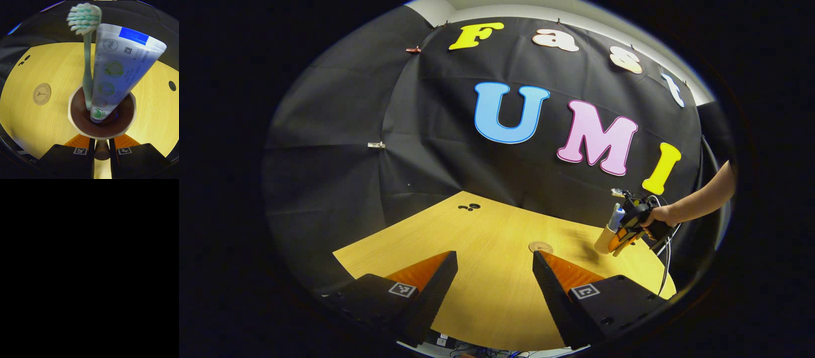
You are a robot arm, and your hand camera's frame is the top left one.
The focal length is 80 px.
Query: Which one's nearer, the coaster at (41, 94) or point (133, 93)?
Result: point (133, 93)
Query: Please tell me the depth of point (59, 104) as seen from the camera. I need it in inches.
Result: 10.3 inches
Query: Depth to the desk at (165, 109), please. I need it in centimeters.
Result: 20.0 centimeters
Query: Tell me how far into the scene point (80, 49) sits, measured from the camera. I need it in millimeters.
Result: 350 millimeters
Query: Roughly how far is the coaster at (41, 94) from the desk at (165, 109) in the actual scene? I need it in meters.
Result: 0.508 meters
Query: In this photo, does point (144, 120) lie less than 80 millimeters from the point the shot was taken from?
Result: nope
